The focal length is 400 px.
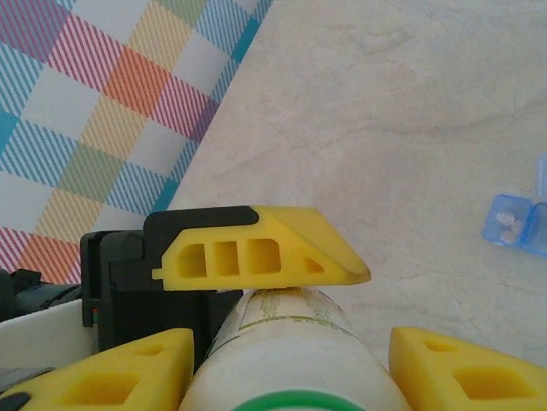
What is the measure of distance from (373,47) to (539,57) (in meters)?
0.192

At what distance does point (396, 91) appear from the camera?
0.441m

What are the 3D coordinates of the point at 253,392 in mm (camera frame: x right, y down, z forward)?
(-3, 29, 62)

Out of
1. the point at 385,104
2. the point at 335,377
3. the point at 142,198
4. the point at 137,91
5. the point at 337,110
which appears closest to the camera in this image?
the point at 335,377

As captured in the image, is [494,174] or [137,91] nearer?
[494,174]

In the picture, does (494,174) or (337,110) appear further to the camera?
(337,110)

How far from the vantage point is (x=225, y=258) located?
123mm

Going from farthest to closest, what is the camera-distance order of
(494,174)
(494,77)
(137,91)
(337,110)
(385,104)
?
(137,91) > (337,110) > (385,104) > (494,77) > (494,174)

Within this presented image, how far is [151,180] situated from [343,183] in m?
0.432

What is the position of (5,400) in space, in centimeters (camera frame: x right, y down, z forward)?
(-4.3, 3.1, 6.3)

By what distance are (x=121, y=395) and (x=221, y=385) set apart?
0.020 m

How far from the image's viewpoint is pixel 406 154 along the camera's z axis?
40.7cm

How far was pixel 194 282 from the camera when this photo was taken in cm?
12.3

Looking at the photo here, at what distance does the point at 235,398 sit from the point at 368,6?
554 mm

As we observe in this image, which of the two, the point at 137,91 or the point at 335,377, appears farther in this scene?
the point at 137,91

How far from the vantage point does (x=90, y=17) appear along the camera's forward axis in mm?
599

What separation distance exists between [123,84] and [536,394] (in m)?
0.707

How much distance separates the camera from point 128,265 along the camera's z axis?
0.137 metres

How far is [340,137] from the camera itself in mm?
478

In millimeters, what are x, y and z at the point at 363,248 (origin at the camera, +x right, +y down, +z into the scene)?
(94, 45, 408)

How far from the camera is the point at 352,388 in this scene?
6.3 cm

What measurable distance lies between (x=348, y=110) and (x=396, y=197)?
0.461 ft

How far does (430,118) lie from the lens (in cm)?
40.1
